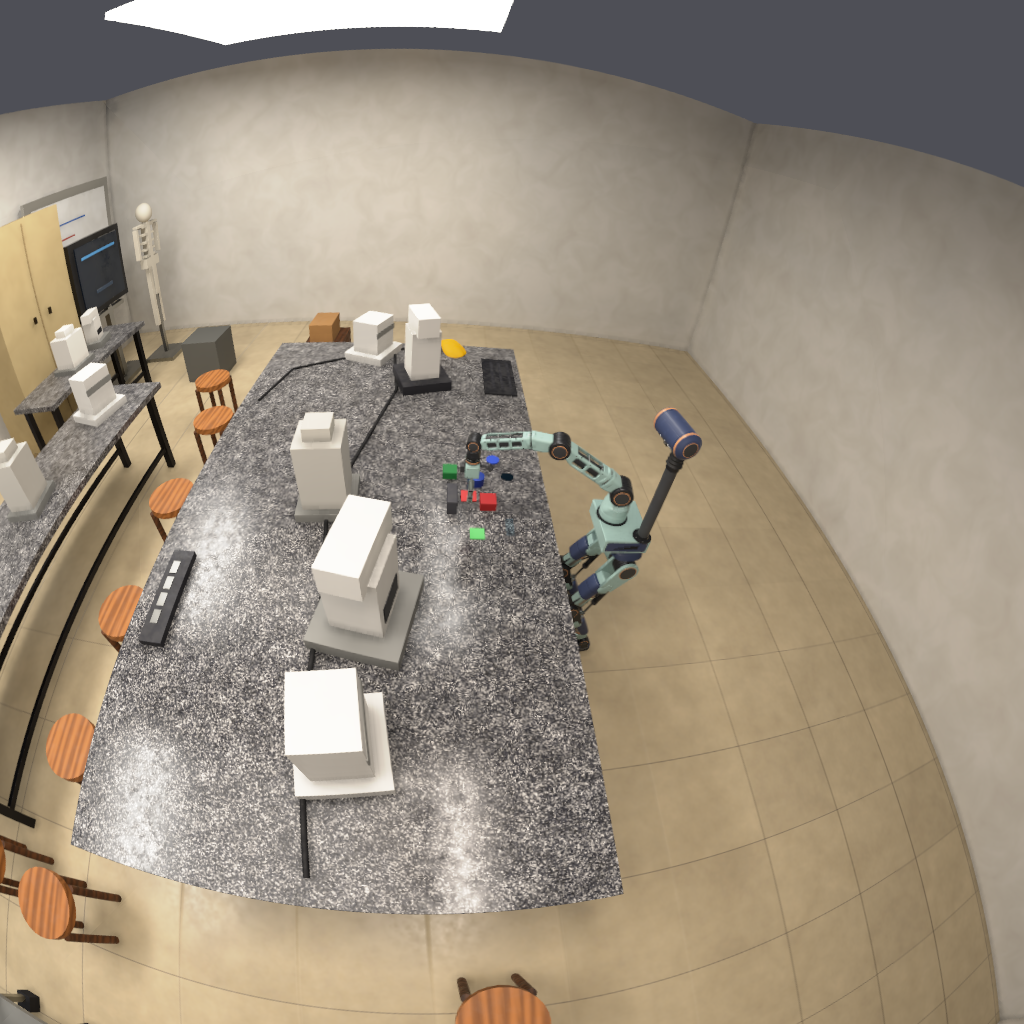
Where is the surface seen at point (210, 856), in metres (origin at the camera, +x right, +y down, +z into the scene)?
(-0.973, 1.111, 1.026)

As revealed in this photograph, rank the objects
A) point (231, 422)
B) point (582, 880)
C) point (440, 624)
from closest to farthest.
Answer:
point (582, 880), point (440, 624), point (231, 422)

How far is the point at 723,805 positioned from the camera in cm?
206.9

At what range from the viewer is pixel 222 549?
1.929 m

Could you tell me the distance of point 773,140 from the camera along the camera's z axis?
3.849m

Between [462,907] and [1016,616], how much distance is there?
3575mm

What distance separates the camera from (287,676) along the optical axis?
4.011 feet

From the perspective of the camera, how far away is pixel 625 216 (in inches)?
200.09

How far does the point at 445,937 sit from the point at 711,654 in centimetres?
227.0

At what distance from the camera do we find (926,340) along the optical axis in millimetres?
2551

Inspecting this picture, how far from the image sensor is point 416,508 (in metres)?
2.301

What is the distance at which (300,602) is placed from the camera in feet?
5.947

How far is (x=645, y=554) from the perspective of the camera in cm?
337.8

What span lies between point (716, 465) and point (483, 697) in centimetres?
364.9

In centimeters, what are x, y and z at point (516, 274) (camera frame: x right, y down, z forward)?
(5.8, -304.4, 557.4)

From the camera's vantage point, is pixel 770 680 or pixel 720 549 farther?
pixel 720 549

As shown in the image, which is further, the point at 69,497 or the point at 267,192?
the point at 267,192

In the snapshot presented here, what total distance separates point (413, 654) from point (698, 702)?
1799mm

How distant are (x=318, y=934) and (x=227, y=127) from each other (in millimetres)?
7278

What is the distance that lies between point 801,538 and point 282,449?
13.779 feet

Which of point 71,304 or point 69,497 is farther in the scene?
point 71,304

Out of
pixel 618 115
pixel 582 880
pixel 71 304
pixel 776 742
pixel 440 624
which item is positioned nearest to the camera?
pixel 582 880

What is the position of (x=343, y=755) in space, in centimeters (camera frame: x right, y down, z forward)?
(-45.6, 65.9, 111.5)
